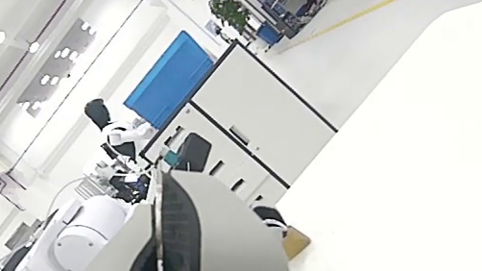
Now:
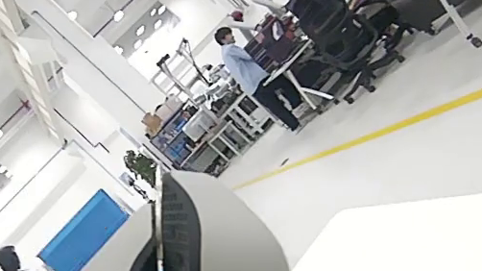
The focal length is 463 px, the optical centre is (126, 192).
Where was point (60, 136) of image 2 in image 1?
out of view
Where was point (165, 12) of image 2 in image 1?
out of view
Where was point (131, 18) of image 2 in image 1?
out of view
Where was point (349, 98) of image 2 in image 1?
out of view
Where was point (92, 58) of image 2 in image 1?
out of view
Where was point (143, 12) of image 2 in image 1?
out of view
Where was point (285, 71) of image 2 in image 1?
out of view
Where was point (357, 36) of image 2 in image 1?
out of view
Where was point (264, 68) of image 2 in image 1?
out of view
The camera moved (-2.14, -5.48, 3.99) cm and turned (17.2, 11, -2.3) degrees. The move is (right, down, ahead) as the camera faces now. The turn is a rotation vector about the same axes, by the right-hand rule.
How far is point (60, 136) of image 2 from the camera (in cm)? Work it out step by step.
Match in image 1: out of view, so can't triangulate
Estimated depth ≈ 643.4 cm
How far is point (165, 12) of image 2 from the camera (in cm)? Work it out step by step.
Match in image 1: out of view, so can't triangulate
Estimated depth ≈ 647.0 cm
